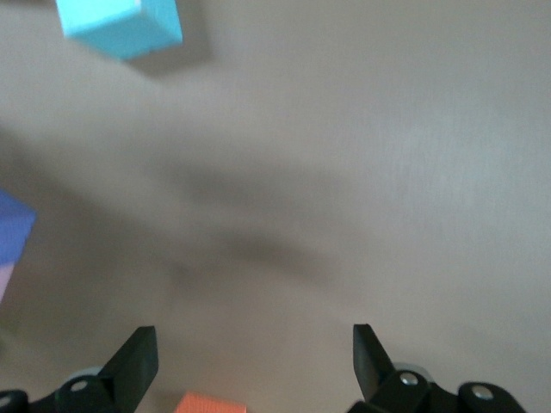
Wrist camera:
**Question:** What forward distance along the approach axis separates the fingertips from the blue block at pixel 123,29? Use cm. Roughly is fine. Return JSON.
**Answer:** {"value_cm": 10}

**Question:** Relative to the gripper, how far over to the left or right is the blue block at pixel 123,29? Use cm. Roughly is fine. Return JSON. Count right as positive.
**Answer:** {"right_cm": -10}

